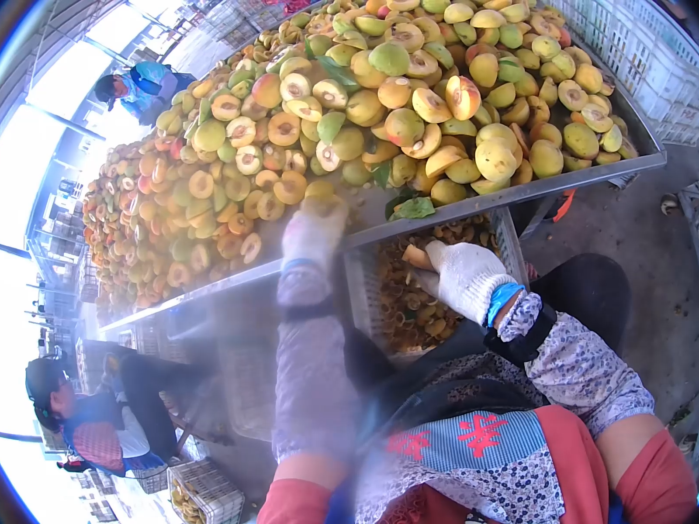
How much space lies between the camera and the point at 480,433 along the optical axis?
195mm

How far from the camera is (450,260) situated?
0.295 meters

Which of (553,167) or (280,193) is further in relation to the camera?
(280,193)

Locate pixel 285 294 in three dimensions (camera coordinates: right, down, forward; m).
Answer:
(-0.075, 0.037, 0.307)

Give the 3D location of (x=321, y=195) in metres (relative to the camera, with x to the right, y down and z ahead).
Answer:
(-0.048, -0.116, 0.457)

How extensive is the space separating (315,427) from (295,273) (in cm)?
17.9

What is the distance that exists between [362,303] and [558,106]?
56.1 cm

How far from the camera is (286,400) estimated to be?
27.5 cm

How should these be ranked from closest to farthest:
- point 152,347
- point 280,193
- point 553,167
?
point 553,167 → point 280,193 → point 152,347

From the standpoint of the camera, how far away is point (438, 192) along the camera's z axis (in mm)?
377

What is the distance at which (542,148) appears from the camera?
275 mm

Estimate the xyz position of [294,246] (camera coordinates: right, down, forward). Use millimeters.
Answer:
(-71, -20, 343)

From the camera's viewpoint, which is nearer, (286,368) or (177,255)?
(286,368)

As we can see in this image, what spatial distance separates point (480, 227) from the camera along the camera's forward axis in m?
0.608

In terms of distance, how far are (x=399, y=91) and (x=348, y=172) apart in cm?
16.7

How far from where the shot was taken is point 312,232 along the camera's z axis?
0.342 metres

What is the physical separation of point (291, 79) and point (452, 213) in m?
0.335

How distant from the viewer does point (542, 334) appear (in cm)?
22.3

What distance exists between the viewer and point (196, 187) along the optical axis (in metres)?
0.466

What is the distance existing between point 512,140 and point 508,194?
8.1 centimetres

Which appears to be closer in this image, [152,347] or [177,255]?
[177,255]

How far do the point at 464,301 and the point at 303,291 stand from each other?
182 mm

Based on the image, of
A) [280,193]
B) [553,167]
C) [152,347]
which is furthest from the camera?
[152,347]
